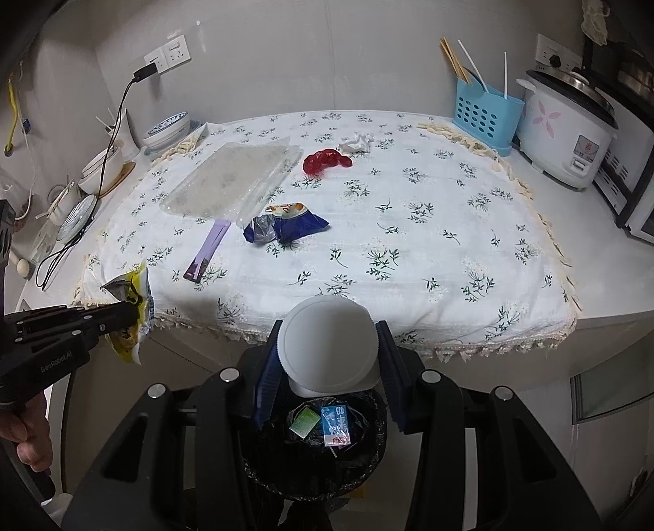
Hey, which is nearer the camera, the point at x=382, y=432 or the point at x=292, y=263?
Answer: the point at x=292, y=263
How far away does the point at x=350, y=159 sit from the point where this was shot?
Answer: 38.6 centimeters
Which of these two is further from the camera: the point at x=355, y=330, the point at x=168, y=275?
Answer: the point at x=168, y=275
